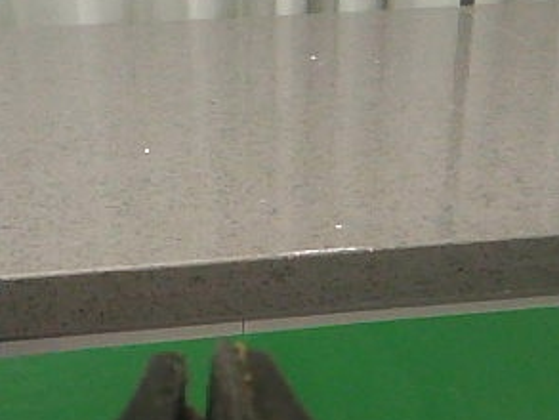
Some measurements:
[request] Between pixel (556, 321) and the green conveyor belt seen at (365, 411), what's the distance, in metres?
[reply] The distance of pixel (556, 321) from the green conveyor belt seen at (365, 411) is about 0.139m.
[request] Between pixel (351, 375) and pixel (395, 228), how far is it, in metres?
[reply] The segment joining pixel (395, 228) and pixel (351, 375) has a length of 0.135m.
[request] depth of pixel (283, 159)
In metres, please.
[reply] The z-distance from the camera to pixel (283, 159) is 0.703m.
[request] Quick check: how far is pixel (220, 144) from pixel (512, 344), in metres?
[reply] The segment joining pixel (220, 144) and pixel (512, 344) has a length of 0.305m.
[request] Is pixel (220, 144) at a shallower depth than the green conveyor belt seen at (365, 411)?
[reply] Nope.
[request] What depth does the camera see pixel (395, 228) at, in metres?
[reply] Pixel (395, 228) has a depth from the camera of 0.592m.
